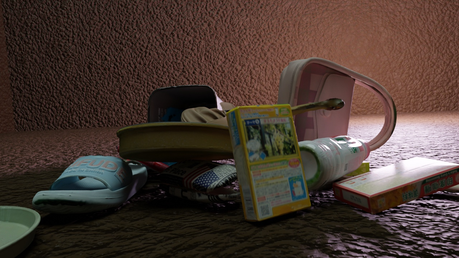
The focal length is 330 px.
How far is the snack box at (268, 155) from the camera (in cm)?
42.0
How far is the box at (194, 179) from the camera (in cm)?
49.9
